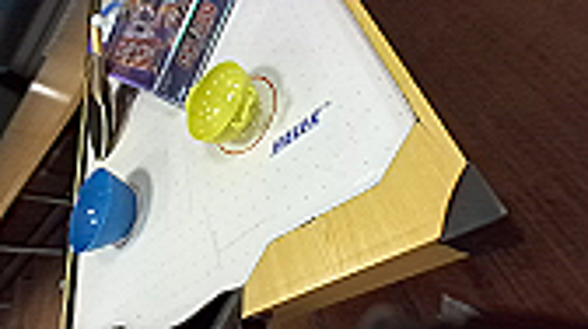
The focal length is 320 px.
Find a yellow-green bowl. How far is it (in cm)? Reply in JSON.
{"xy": [222, 99], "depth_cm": 46.6}
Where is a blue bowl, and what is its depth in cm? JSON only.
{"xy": [92, 208], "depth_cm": 63.2}
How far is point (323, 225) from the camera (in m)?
0.32
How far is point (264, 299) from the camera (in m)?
0.34
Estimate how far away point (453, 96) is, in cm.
103.5
